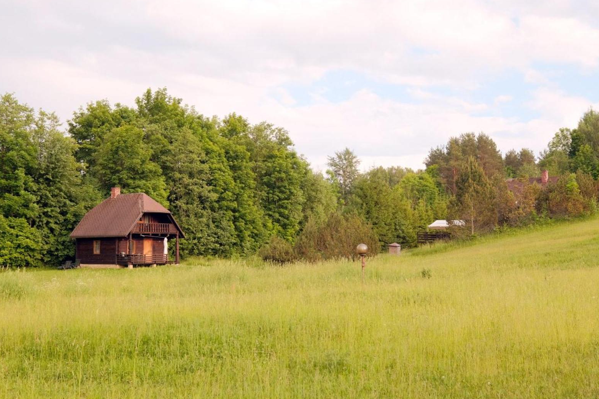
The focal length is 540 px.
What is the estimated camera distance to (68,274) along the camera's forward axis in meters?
34.3

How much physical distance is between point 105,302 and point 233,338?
19.0 ft

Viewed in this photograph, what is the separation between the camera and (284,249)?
37.9m

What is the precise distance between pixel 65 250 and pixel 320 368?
1604 inches

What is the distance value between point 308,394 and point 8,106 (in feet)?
142

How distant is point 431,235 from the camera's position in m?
60.9

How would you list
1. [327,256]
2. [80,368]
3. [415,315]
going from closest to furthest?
[80,368]
[415,315]
[327,256]

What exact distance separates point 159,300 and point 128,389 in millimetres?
8154

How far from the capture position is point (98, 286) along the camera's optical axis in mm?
21356

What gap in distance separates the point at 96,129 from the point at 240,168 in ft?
51.4

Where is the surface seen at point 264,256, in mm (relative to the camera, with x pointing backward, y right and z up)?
(-38903, -2508, -4147)

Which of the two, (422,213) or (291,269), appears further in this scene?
(422,213)

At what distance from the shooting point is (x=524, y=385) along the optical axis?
23.5 feet

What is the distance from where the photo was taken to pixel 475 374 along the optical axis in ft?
25.1

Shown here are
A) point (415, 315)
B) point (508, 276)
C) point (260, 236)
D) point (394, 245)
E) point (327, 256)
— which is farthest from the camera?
point (260, 236)

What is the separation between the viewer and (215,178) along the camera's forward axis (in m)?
55.9

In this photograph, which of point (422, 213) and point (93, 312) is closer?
point (93, 312)

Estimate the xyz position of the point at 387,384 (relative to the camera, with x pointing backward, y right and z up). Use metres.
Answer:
(-7.25, 1.19, -2.50)

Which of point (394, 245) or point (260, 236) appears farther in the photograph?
point (260, 236)

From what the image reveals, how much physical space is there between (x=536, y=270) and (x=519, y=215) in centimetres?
2702

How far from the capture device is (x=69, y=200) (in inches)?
1774

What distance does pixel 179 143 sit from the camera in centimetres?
5303

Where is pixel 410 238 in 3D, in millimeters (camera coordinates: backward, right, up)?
(-57252, 11710, -4134)
